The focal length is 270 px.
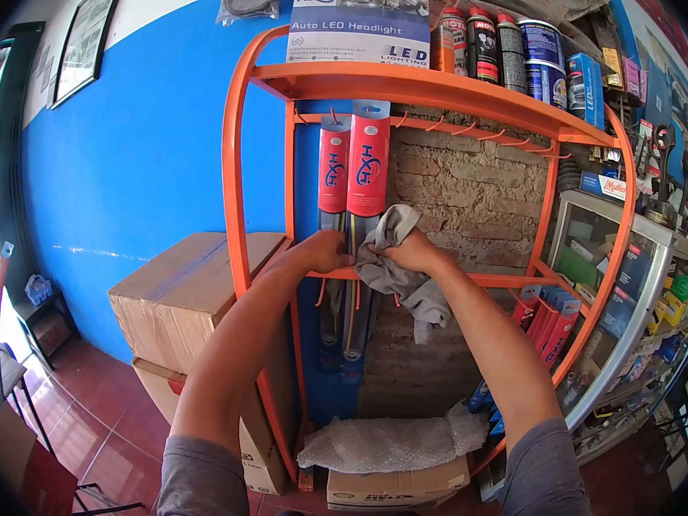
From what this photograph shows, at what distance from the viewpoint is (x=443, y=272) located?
1.228 ft

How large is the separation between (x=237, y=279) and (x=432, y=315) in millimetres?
297

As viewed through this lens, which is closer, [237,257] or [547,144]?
[237,257]

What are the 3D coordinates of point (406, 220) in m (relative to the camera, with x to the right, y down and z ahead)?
(0.104, -0.062, 0.430)

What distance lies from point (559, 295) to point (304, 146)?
2.187ft

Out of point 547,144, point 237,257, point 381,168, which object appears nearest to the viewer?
point 237,257

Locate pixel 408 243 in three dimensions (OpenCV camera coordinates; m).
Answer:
(0.109, -0.025, 0.437)

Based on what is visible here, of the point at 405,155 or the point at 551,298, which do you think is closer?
the point at 551,298

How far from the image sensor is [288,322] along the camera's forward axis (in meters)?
0.762

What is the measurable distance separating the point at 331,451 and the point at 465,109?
863 mm

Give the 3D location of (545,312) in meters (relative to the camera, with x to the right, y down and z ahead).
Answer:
(0.444, 0.121, 0.449)

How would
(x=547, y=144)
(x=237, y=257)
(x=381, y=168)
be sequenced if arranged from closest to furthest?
(x=237, y=257) → (x=381, y=168) → (x=547, y=144)

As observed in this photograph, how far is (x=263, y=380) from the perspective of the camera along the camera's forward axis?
45.3cm

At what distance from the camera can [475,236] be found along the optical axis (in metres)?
0.632

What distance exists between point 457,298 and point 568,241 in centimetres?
52.3

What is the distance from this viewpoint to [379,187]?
448 millimetres

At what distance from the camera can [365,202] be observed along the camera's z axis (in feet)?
1.508

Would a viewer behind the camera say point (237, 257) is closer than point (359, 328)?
Yes

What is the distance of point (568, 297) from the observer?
415 millimetres

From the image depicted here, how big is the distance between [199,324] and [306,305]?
1.250 feet

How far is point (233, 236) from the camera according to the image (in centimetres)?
33.1

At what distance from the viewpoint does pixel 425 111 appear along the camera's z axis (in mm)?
532

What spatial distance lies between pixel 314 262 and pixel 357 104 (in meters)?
0.274
